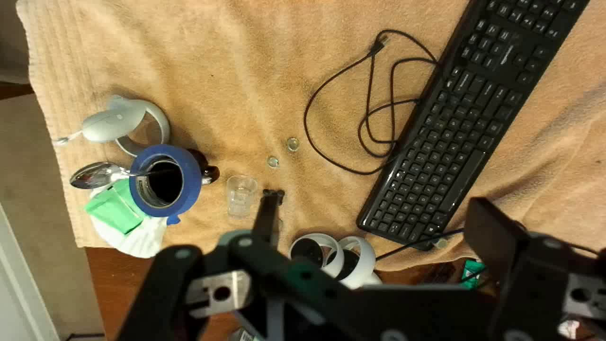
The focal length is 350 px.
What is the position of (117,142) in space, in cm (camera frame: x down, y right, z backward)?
(-5.0, -32.3, -59.6)

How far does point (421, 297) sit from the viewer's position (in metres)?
0.09

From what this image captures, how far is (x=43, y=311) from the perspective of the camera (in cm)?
191.3

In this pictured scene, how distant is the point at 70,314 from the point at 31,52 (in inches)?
72.70

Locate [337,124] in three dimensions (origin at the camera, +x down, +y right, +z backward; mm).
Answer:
(-76, 51, -549)

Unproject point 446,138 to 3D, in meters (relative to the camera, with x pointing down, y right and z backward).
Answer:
(-0.051, 0.213, -0.527)

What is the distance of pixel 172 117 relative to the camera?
57.2cm

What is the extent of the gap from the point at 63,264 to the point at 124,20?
170.6 cm

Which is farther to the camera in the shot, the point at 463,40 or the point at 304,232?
the point at 304,232

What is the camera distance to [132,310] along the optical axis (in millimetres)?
85

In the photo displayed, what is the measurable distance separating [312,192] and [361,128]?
138 millimetres

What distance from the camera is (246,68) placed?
1.752 ft

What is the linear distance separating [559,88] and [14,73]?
1779 millimetres

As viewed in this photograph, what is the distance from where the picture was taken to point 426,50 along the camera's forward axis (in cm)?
50.2

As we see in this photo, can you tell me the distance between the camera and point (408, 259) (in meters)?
0.62

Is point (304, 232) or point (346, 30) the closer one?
point (346, 30)

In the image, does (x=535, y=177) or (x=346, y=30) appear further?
(x=535, y=177)

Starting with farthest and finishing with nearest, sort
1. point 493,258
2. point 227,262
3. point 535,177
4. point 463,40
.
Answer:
point 535,177
point 463,40
point 493,258
point 227,262

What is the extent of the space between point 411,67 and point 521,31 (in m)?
0.15

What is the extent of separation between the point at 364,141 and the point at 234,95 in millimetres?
220

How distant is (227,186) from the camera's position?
1.973 feet

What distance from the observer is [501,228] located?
13.0 cm

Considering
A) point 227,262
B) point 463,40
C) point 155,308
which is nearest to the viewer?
point 155,308
